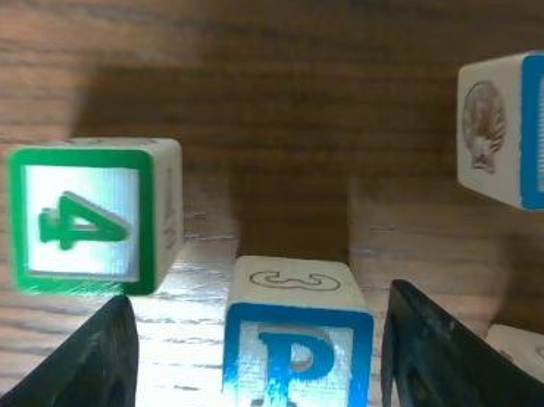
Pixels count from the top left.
The green-faced cube at pixel 94,187 should sit in the middle of the final image. Trimming is not allowed, only adding canvas: which side, left or right?
Options: left | right
Answer: left
If this image were projected onto a see-through screen, is the green-faced cube at pixel 94,187 on the right or left for viewers behind the screen?
Options: left | right
Answer: right
